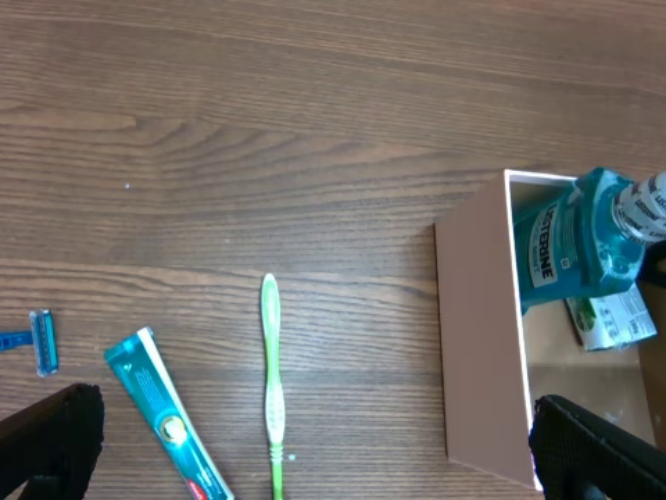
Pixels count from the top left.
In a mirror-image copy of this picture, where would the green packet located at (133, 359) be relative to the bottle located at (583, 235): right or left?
Right
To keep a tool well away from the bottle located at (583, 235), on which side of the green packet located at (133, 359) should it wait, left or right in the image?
Left
